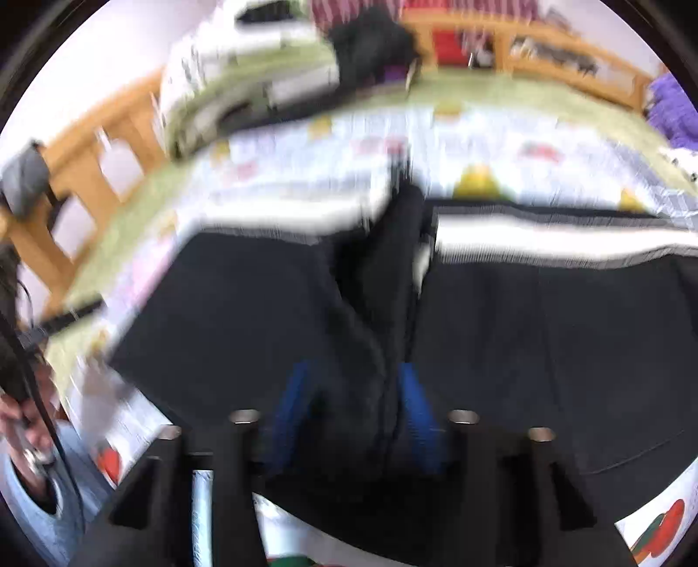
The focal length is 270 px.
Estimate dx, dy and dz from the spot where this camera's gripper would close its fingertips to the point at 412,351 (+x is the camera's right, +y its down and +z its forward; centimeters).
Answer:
(3.6, -0.2, 3.5)

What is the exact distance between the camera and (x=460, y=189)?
0.853 feet

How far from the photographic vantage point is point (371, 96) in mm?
537

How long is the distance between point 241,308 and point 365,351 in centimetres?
12.0

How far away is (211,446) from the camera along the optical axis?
6.3cm

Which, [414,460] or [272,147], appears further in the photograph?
[272,147]

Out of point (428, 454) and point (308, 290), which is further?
point (308, 290)

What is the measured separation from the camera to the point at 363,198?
28.1cm

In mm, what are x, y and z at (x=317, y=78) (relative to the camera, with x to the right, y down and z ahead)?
(-84, -507, 469)

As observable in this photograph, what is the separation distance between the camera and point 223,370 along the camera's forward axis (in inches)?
7.30

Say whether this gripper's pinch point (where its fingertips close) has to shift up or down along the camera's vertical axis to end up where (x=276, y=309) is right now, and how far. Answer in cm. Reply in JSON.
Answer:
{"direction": "up", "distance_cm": 2.7}

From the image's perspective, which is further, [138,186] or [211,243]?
[138,186]

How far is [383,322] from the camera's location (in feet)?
0.564

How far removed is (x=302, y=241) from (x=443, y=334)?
15.3 centimetres

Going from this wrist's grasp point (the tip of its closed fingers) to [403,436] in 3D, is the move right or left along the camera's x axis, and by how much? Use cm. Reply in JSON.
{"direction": "right", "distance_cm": 2.5}

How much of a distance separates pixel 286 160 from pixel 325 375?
379 millimetres

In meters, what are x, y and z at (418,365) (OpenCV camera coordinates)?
(0.040, 0.042, 0.158)

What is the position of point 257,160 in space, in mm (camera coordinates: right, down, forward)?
(-183, -260, 444)

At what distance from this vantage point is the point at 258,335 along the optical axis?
0.649 ft

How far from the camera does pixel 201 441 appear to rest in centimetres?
6.5

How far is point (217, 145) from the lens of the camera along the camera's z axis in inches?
23.37

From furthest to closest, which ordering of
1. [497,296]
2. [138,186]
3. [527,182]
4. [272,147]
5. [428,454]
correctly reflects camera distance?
[138,186]
[272,147]
[527,182]
[497,296]
[428,454]

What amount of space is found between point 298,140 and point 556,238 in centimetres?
47.3

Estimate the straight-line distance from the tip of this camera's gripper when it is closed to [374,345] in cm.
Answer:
3.7

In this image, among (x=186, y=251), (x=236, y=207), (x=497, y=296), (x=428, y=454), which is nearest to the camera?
(x=428, y=454)

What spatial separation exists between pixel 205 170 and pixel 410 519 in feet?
2.258

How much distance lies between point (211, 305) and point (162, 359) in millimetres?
74
